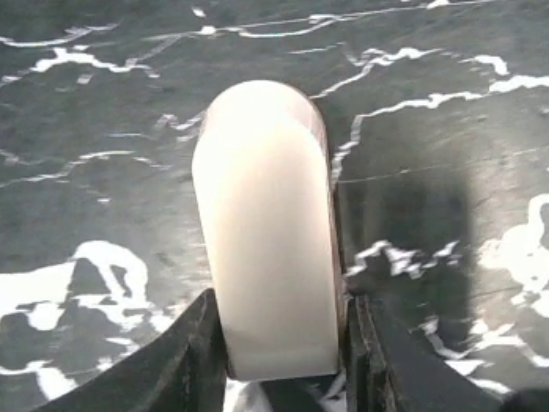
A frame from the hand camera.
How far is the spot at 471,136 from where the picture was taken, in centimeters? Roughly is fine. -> 15cm.
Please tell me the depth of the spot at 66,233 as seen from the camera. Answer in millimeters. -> 172mm.
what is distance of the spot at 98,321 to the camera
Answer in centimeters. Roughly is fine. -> 17cm.
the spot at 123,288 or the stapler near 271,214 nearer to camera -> The stapler near 271,214.
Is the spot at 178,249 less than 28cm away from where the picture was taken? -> Yep.
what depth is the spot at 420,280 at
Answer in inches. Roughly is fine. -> 6in.
